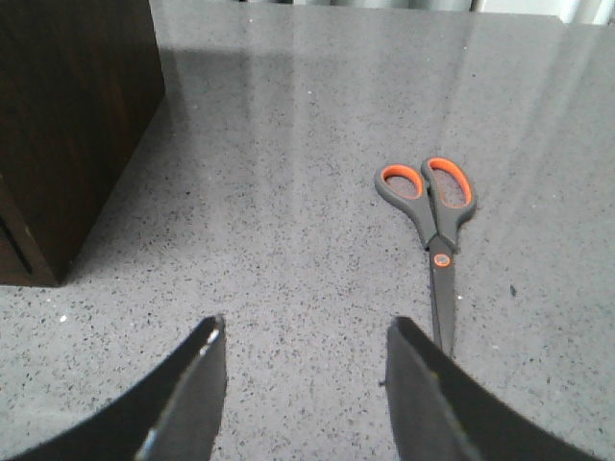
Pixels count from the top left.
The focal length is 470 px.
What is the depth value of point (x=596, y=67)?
56.2 centimeters or so.
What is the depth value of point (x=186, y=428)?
8.3 centimeters or so.
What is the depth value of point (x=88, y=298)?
30.1 centimeters or so.
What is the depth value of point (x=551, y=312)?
30.6 centimeters or so.
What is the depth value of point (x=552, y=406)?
26.1 centimeters or so.
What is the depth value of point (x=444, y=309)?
29.7 centimeters or so.
